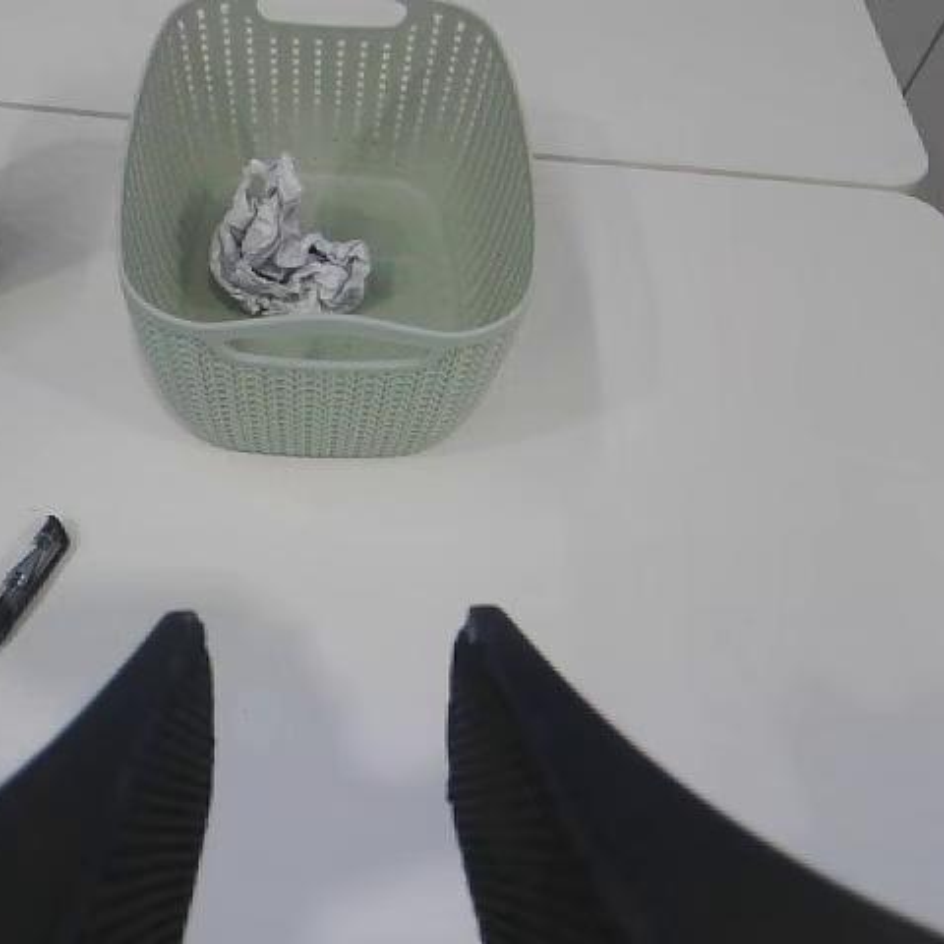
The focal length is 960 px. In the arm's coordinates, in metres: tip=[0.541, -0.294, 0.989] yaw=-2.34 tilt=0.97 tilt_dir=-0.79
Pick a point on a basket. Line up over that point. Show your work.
Basket: pixel (400, 122)
Where the gripper would land: (292, 866)
Error right in the image ≈ 0.051 m
Error up in the image ≈ 0.339 m
Image right, in the arm's axes = (cos(yaw), sin(yaw)) = (cos(-2.34), sin(-2.34)) = (-0.696, -0.718)
Image up, in the arm's axes = (-sin(yaw), cos(yaw)) = (0.718, -0.696)
Move = error right × image right + error up × image up = 0.051 × (-0.696, -0.718) + 0.339 × (0.718, -0.696) = (0.208, -0.273) m
New position = tip + move = (0.541, -0.294) + (0.208, -0.273) = (0.749, -0.567) m
Distance to move = √(0.208² + (-0.273)²) = 0.343 m
Lined up before moving (within 0.02 m)? 0.343 ≥ 0.02, so no
